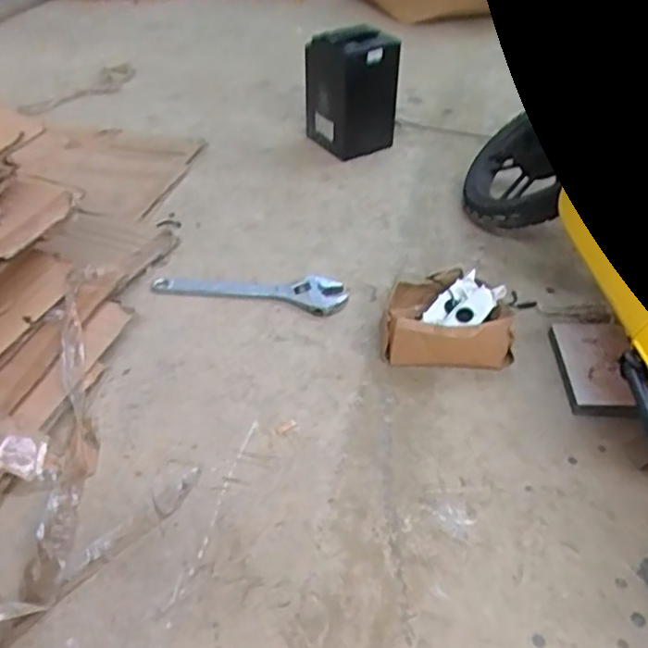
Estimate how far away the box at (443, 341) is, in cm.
103.7
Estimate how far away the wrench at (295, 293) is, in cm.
113.2
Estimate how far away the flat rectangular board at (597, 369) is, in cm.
99.1
